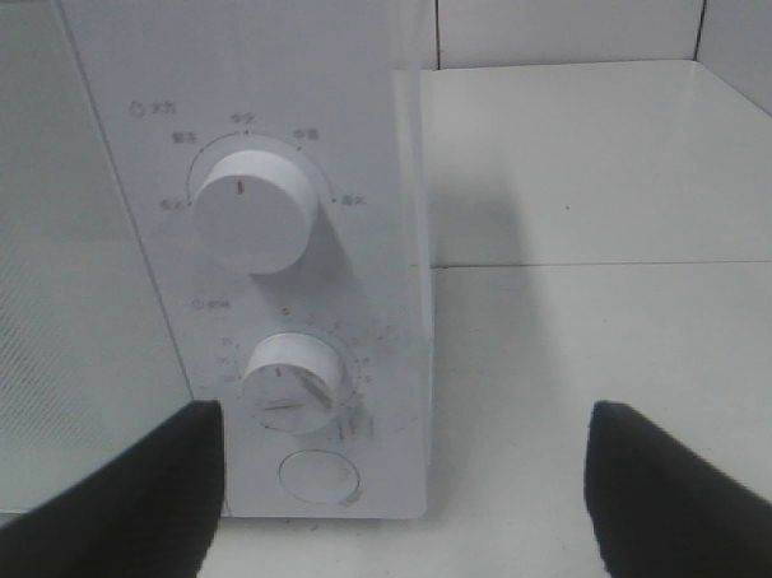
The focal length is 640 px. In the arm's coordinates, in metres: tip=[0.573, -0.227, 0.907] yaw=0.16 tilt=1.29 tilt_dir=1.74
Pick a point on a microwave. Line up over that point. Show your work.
Microwave: at (213, 206)
Where the gripper would land: below the picture
Gap right in the picture ≈ -0.058 m
Gap up in the picture ≈ 0.092 m
Picture right, in the arm's axes = (cos(yaw), sin(yaw)) = (cos(0.16), sin(0.16)) = (0.987, 0.159)
Picture up, in the arm's axes = (-sin(yaw), cos(yaw)) = (-0.159, 0.987)
Move = gap right × picture right + gap up × picture up = -0.058 × (0.987, 0.159) + 0.092 × (-0.159, 0.987) = (-0.072, 0.082) m
New position = tip + move = (0.573, -0.227) + (-0.072, 0.082) = (0.501, -0.145) m
Length of the move = √((-0.072)² + 0.082²) = 0.109 m
Lined up already (within 0.02 m)? 0.109 ≥ 0.02, so no
